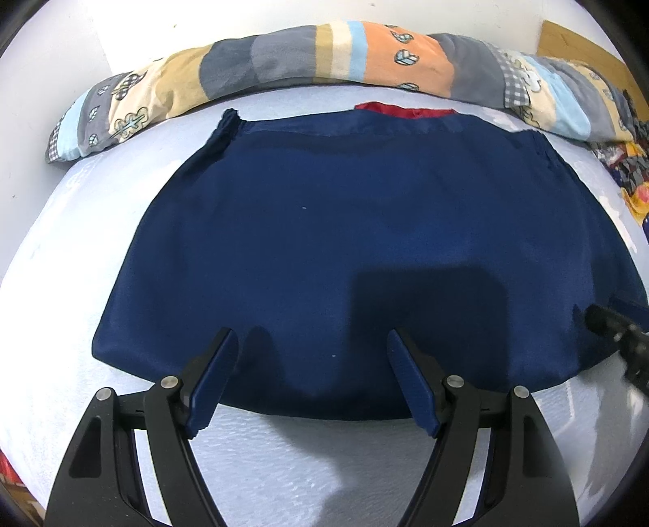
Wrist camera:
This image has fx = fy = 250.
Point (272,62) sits 33.8 cm from the camera.
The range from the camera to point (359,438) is 11.9 cm.
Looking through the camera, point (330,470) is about 11.0 cm away.
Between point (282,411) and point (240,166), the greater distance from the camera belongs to point (240,166).
